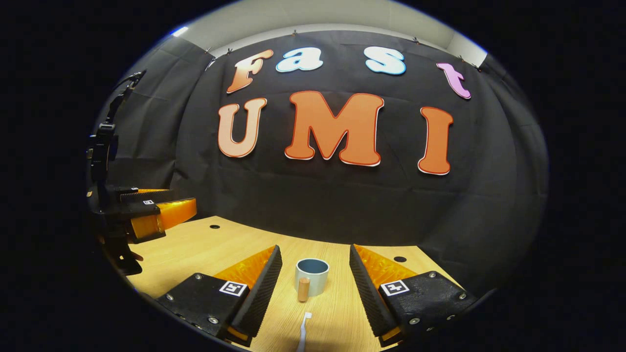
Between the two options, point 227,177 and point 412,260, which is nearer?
point 412,260

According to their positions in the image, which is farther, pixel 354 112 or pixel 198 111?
pixel 198 111

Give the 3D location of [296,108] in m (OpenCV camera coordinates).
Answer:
(-0.070, -0.308, 0.523)

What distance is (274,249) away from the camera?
0.439 ft

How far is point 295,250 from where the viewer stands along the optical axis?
52.0cm

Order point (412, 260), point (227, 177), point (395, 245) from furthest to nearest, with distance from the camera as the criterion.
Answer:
point (227, 177)
point (395, 245)
point (412, 260)

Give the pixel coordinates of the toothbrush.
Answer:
[303, 332]

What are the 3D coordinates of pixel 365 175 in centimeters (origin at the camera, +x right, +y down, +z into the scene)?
(17.7, -2.1, 53.1)

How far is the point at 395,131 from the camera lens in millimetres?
475

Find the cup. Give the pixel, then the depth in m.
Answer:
[312, 275], 0.268 m

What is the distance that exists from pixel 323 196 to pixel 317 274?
34.6 cm

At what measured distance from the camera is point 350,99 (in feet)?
1.576

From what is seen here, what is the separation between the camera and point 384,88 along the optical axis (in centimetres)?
45.0

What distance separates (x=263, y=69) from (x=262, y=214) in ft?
2.538

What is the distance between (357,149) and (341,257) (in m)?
0.433

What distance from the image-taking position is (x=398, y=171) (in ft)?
1.646

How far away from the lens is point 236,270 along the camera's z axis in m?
0.090

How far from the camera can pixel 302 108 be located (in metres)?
0.518

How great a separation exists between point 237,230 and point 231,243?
0.141 m
